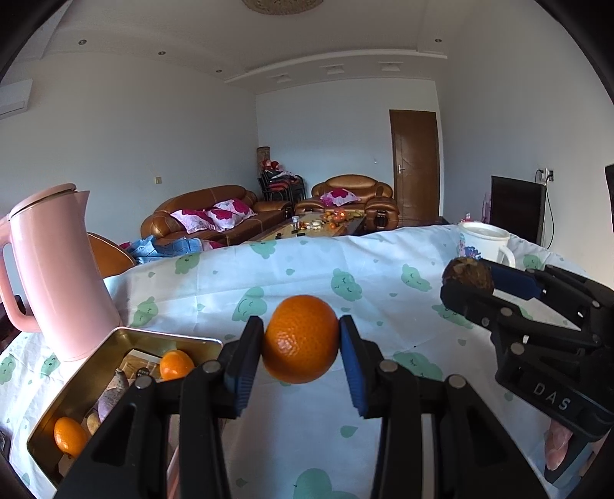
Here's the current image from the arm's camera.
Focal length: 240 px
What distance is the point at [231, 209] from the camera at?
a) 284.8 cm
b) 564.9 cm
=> a) 284.8 cm
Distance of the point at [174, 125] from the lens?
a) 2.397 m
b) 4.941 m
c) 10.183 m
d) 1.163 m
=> a) 2.397 m
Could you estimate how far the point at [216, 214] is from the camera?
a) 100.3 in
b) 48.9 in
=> a) 100.3 in
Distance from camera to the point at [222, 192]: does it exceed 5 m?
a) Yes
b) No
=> b) No
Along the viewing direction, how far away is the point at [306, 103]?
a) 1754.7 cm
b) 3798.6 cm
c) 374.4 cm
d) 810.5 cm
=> c) 374.4 cm
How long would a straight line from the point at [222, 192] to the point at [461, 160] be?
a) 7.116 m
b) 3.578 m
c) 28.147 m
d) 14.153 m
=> b) 3.578 m
